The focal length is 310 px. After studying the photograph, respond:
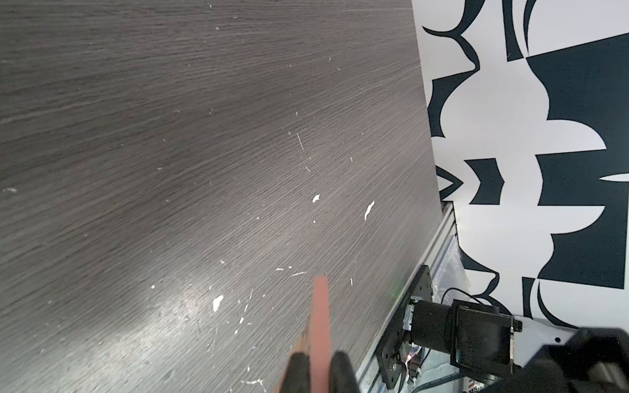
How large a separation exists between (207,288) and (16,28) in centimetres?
16.5

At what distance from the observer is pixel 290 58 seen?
285mm

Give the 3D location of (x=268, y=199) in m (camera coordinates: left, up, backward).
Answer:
(0.039, -0.002, -0.264)

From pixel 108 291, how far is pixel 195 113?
0.12 meters

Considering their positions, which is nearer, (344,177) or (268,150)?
(268,150)

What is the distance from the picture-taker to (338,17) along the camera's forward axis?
35.3cm

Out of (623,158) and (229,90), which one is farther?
(623,158)

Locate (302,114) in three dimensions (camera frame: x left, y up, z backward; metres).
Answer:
(0.011, 0.075, -0.301)

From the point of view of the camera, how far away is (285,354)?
0.28 metres

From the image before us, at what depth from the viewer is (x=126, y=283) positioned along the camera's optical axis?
0.18 metres

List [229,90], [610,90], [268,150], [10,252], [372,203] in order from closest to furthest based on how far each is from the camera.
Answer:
[10,252], [229,90], [268,150], [372,203], [610,90]

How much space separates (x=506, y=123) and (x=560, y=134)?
3.34 inches

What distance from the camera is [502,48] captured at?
54.3 centimetres

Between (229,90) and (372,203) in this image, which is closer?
(229,90)

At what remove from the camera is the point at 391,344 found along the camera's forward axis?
0.43 meters

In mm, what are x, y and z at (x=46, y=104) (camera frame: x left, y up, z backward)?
(130, 42, -149)

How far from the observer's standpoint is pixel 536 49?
518 millimetres

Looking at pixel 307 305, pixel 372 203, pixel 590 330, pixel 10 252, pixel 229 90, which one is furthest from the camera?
pixel 372 203

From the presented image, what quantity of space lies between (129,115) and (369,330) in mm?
349

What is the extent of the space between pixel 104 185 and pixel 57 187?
0.068 ft

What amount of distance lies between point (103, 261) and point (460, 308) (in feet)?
1.37

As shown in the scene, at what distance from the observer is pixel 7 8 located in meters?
0.14

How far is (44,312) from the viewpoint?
14.8 centimetres
